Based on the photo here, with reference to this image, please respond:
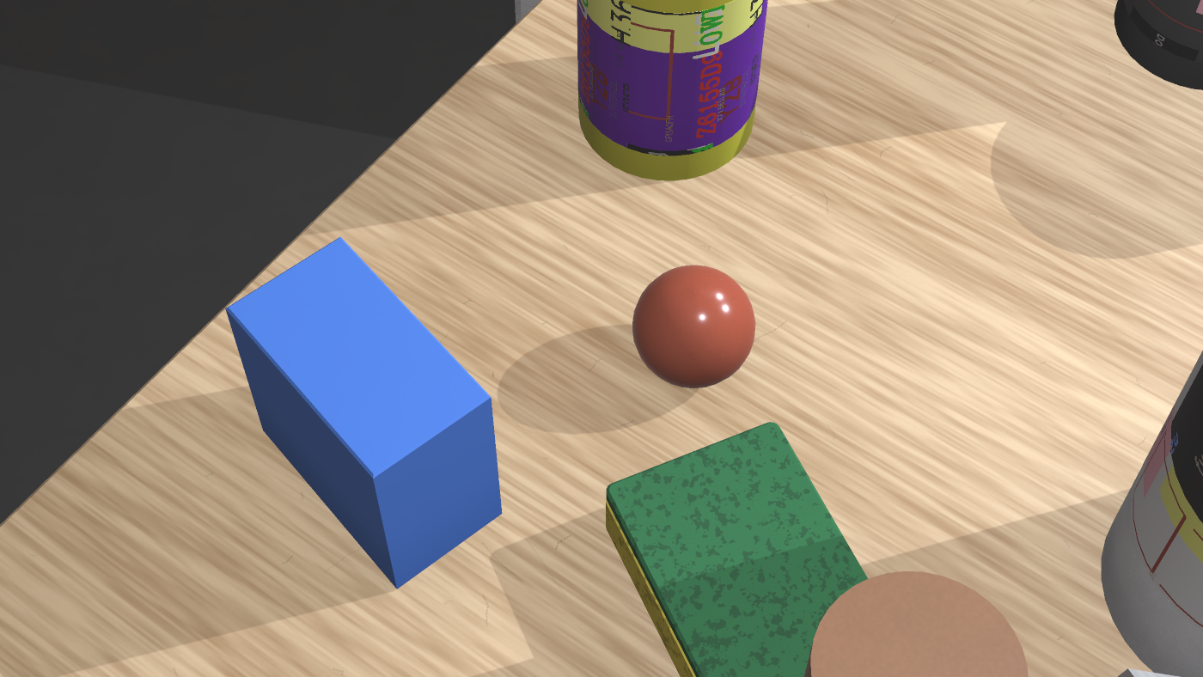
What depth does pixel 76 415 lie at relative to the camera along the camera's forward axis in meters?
1.553

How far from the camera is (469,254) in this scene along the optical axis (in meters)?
0.655

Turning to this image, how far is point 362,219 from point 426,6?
3.957 ft

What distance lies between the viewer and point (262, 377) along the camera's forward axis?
1.844 ft

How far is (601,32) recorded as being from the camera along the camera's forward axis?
622mm

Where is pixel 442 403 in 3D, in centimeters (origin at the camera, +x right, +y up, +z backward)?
(-4.8, -2.0, -52.9)

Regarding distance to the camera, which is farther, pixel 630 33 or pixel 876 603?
pixel 630 33

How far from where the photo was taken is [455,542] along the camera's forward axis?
58.4 cm

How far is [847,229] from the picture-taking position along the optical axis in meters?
0.662

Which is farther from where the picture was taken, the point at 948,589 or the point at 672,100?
the point at 672,100

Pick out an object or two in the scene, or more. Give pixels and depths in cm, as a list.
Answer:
- ball [693, 326]: 59.0 cm

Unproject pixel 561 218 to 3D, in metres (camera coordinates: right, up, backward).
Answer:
(-0.015, 0.045, -0.664)

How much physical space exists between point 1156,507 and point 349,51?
54.36 inches

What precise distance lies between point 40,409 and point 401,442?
3.686 ft

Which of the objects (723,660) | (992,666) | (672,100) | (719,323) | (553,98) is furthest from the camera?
(553,98)

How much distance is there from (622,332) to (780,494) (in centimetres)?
10.0

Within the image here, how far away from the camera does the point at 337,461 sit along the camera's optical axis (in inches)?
21.36

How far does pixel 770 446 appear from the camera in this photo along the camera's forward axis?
0.578 m
